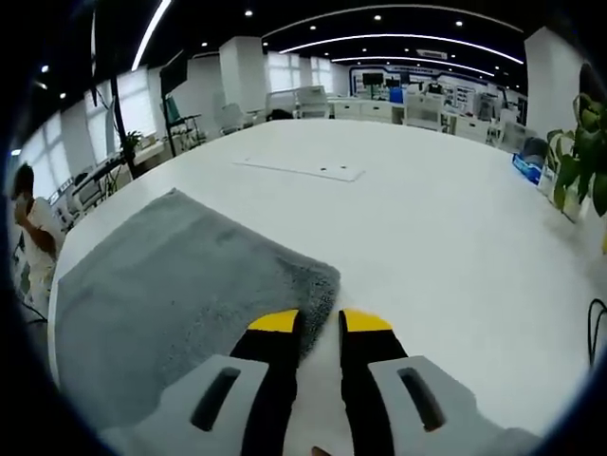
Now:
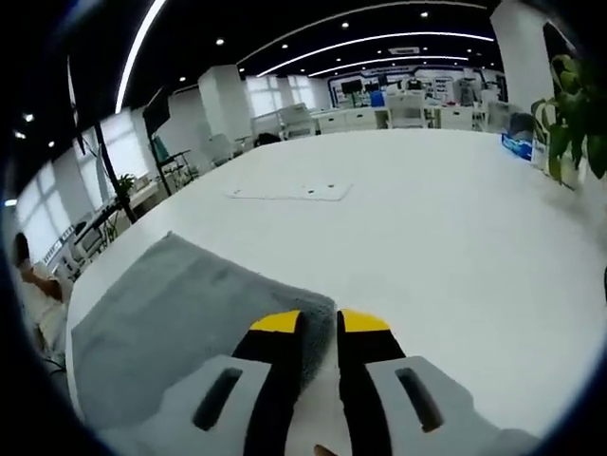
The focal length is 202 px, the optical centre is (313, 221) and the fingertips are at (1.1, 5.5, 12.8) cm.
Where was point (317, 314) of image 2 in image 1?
[323, 285]
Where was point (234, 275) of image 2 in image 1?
[240, 236]
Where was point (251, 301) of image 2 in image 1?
[257, 265]
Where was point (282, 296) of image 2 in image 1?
[287, 262]
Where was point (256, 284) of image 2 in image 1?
[262, 247]
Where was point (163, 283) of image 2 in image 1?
[163, 238]
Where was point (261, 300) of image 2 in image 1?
[266, 264]
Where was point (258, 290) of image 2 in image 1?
[264, 253]
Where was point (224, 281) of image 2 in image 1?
[229, 241]
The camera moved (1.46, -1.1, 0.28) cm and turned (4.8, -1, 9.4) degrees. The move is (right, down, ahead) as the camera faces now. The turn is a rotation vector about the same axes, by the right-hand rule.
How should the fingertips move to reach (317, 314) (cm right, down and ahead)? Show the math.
In image 1: (323, 285)
Lens distortion: small
Without the rotation = (323, 285) rotated by (-4.8, 1, -9.4) degrees = (339, 301)
Parallax in x = 339 - 317 = 22 px
Pixels from centre = 339 - 313 = 26 px
Depth = (focal length * move right - pixels from centre * move ahead) / parallax = (202 * 1.46 - 26 * 0.28) / 22 = (294.92 - 7.28) / 22 = 287.64 / 22 = 13.1 cm
Right of the camera ~ 0.3 cm
Down from the camera ~ 6.5 cm
From the fingertips = (right, down, depth) - fingertips = (0.3, 6.5, 13.1) - (1.1, 5.5, 12.8) = (-0.8, 1.0, 0.3) cm
Between the fingers? yes
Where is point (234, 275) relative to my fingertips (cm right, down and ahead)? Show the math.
In image 1: (240, 236)
Lens distortion: too large to triangulate
Depth by eye ~ 18.7 cm
Right of the camera ~ -7.9 cm
Down from the camera ~ 5.4 cm
From the fingertips = (right, down, depth) - fingertips = (-7.9, 5.4, 18.7) - (1.1, 5.5, 12.8) = (-9.0, -0.1, 5.9) cm
Between the fingers? no
